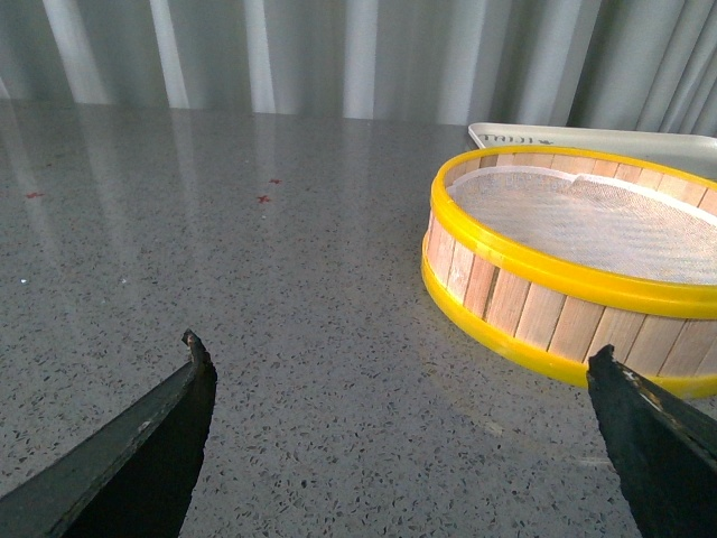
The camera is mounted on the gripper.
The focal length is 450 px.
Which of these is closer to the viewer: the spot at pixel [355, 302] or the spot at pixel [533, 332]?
The spot at pixel [533, 332].

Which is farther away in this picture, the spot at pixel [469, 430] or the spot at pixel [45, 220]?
The spot at pixel [45, 220].

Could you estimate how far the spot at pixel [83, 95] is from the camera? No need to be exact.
700 millimetres.

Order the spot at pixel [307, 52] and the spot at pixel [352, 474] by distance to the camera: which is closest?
The spot at pixel [352, 474].

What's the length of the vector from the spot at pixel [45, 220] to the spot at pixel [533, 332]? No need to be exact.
381 millimetres.

